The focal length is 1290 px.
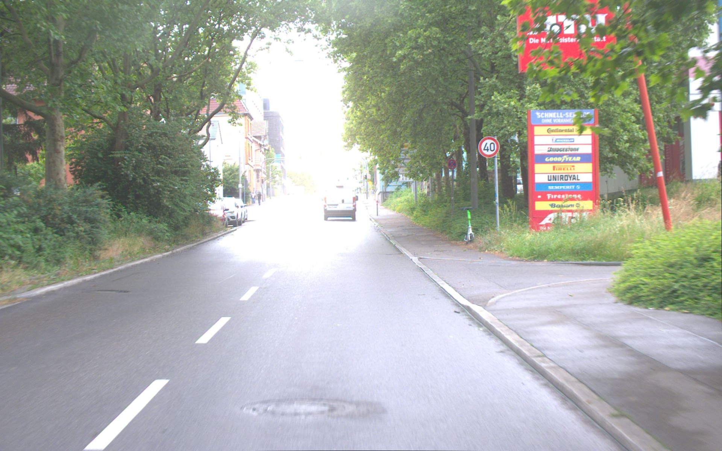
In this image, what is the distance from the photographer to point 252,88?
199ft

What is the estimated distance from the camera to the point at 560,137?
118 ft

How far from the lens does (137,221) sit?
3555 centimetres

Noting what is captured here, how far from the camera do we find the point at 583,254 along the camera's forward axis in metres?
29.4

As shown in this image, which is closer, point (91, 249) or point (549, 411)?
point (549, 411)

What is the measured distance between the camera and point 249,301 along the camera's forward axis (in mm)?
19334

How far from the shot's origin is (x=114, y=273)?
1017 inches

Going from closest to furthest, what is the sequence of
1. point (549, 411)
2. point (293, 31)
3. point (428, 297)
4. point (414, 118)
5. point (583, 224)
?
point (549, 411) < point (428, 297) < point (583, 224) < point (414, 118) < point (293, 31)

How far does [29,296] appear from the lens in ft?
63.7

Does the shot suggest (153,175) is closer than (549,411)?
No

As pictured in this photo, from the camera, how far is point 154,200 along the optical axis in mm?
38544

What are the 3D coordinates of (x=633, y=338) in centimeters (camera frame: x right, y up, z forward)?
(279, -119, 1307)

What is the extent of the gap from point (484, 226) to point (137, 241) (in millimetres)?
13891

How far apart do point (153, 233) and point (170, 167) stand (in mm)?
3529

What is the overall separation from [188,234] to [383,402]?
3141 cm

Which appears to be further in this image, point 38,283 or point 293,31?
point 293,31

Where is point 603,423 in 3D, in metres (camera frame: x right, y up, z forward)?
(1.68, -1.38, 8.82)

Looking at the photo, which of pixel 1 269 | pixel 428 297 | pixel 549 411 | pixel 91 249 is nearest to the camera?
pixel 549 411

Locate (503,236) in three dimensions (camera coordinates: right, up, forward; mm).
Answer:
(3953, -438, 35072)

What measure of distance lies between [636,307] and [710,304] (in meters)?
1.32

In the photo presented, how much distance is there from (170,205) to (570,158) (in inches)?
474

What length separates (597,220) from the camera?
33.4 metres

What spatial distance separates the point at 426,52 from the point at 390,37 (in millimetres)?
7826
